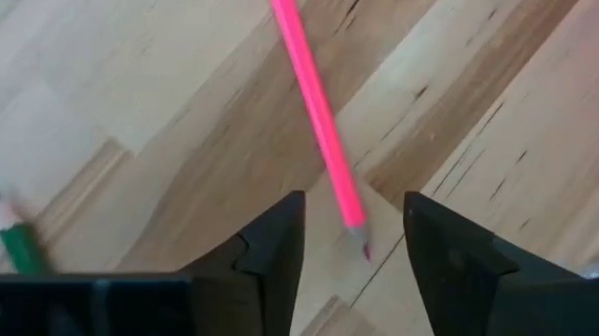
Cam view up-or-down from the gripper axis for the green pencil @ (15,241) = Down
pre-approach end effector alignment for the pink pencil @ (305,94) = 19mm to the left, then 32mm up
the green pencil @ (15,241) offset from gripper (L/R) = 115mm to the left
